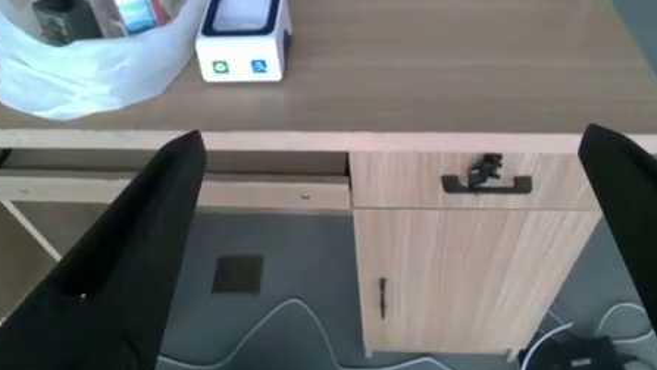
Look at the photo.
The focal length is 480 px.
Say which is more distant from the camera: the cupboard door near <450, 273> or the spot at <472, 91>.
the cupboard door near <450, 273>
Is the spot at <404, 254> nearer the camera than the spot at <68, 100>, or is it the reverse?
the spot at <68, 100>
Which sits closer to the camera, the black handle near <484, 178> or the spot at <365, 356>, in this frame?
the black handle near <484, 178>
